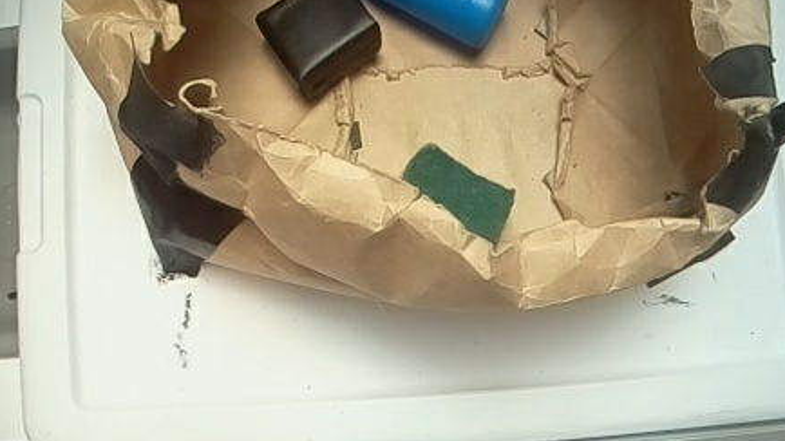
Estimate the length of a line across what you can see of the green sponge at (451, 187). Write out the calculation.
True size ≈ 5.3 cm
Endpoints: (408, 162), (507, 219)
Size in pixels = √((507 - 408)² + (219 - 162)²) = 114 px
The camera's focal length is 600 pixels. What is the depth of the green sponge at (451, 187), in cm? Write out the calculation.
Distance = focal length · true size / size in pixels = 600 · 5.3 / 114 = 27.9 cm
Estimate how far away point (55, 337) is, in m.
0.294
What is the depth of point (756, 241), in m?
0.293
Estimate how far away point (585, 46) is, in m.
0.300
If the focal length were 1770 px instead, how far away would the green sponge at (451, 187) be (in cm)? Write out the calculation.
Distance = focal length · true size / size in pixels = 1770 · 5.3 / 114 = 82.3 cm
